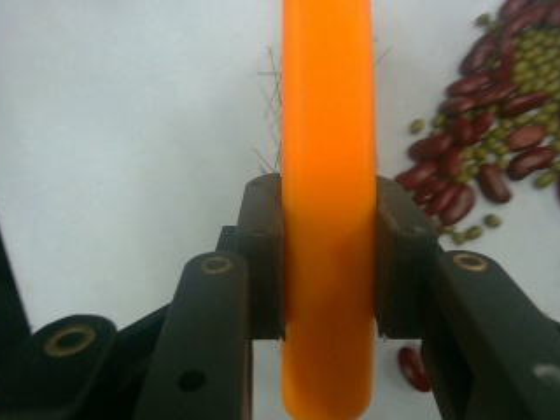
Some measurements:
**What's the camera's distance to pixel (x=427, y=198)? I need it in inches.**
5.4 inches

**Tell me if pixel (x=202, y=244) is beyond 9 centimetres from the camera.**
yes

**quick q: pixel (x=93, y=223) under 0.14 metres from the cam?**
no

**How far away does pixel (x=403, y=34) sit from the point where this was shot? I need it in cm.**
14.7 centimetres

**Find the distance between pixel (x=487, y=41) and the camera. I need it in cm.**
13.6 centimetres

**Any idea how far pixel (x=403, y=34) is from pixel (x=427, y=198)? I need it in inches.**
2.6 inches

